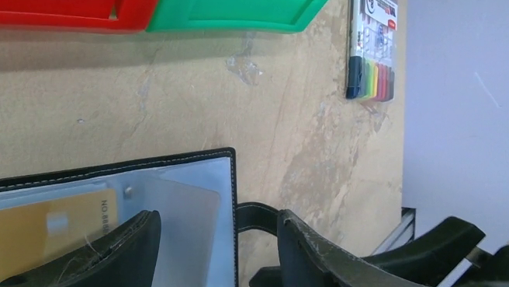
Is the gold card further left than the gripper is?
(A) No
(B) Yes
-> B
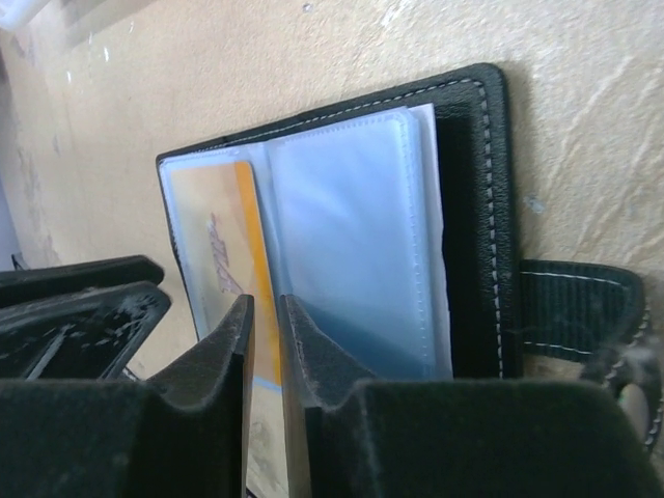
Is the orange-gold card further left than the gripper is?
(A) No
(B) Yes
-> B
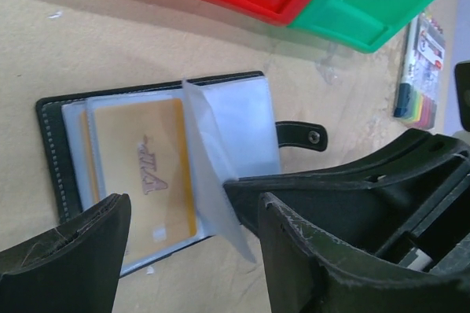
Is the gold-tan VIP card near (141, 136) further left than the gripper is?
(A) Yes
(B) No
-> A
